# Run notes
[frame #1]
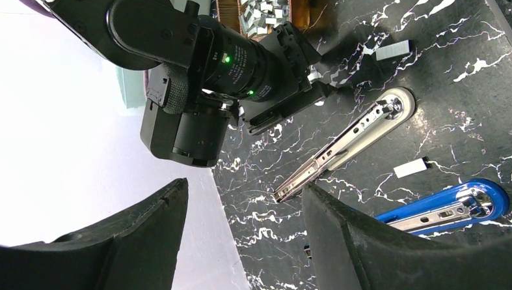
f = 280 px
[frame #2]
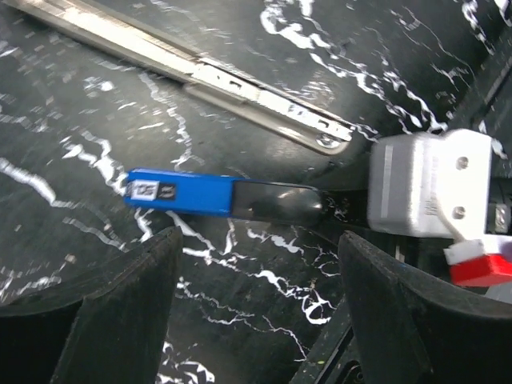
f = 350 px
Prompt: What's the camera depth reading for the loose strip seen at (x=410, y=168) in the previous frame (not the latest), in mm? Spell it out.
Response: Three hundred six millimetres

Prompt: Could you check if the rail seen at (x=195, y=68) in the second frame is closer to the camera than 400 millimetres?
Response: Yes

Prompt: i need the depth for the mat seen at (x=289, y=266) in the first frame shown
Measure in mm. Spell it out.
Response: Five hundred sixty-three millimetres

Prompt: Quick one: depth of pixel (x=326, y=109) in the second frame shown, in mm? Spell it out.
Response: Three hundred twenty-one millimetres

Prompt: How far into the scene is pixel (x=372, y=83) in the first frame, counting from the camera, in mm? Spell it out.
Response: Three hundred twenty-eight millimetres

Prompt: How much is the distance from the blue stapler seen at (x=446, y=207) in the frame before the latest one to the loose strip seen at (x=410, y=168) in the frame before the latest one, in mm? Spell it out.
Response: Fifty-seven millimetres

